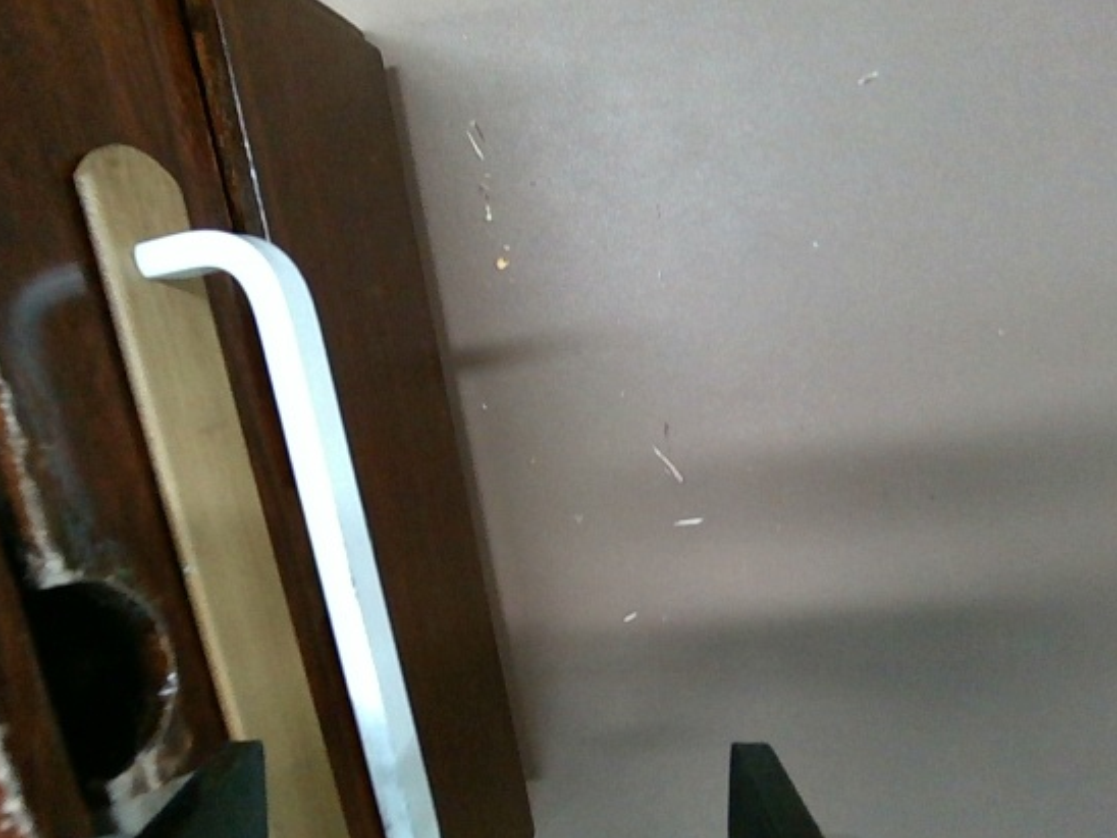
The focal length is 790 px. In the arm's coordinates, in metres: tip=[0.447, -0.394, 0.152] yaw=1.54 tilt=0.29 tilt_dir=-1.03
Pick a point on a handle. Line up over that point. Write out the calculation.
Handle: pixel (329, 557)
Spot straight below the gripper: (620, 522)
Gap right in the picture ≈ -0.038 m
Gap up in the picture ≈ 0.040 m, after correcting for the viewing angle (in raw pixels, the point is below the landing spot)
Picture right, in the arm's axes = (cos(yaw), sin(yaw)) = (cos(1.54), sin(1.54)) = (0.031, 1.000)
Picture up, in the arm's axes = (-sin(yaw), cos(yaw)) = (-1.000, 0.031)
Move = gap right · picture right + gap up · picture up = -0.038 · (0.031, 1.000) + 0.040 · (-1.000, 0.031) = (-0.041, -0.037) m
New position = tip + move = (0.447, -0.394) + (-0.041, -0.037) = (0.406, -0.431) m
Length of the move = √((-0.041)² + (-0.037)²) = 0.055 m
Lined up before moving (within 0.02 m)? 0.055 ≥ 0.02, so no
